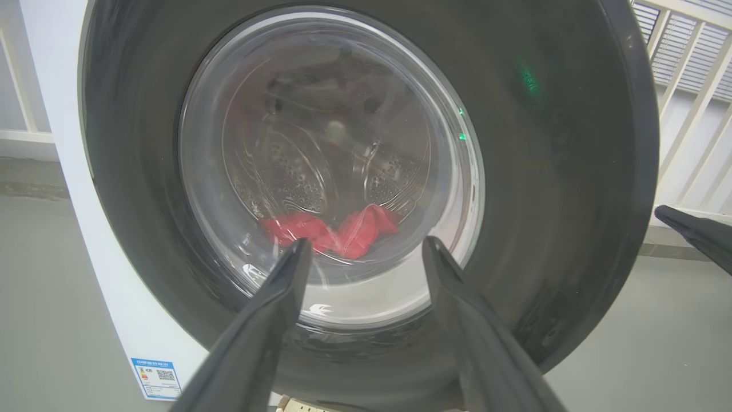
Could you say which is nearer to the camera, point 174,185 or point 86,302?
point 174,185

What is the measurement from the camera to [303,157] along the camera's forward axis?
0.394m

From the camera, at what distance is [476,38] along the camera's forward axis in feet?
0.766

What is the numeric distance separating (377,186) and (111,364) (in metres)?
0.681

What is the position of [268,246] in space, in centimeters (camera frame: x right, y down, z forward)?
(-14.7, 3.8, 41.1)

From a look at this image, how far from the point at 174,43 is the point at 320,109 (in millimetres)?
162

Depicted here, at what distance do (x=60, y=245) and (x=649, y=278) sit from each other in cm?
230.3

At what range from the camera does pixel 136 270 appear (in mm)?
334

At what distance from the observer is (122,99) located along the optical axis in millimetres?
256

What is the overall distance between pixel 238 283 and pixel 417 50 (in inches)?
13.74

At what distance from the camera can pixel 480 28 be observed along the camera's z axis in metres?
0.227

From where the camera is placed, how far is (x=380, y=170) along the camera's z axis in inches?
15.63

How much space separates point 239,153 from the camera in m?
0.370

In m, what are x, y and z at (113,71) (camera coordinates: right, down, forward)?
(-0.234, -0.138, 0.242)

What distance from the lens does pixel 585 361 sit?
2.424ft

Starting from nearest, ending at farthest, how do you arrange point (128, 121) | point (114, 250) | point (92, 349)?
point (128, 121), point (114, 250), point (92, 349)

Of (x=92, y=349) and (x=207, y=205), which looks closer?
(x=207, y=205)

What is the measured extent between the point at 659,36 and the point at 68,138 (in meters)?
1.889

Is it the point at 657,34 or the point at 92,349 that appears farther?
the point at 657,34

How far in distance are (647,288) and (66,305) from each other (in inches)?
78.08

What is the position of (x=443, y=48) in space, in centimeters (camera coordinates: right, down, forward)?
(7.2, -16.2, 25.7)

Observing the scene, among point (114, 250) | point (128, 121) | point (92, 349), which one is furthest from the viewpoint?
point (92, 349)

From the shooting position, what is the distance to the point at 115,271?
36.4 centimetres
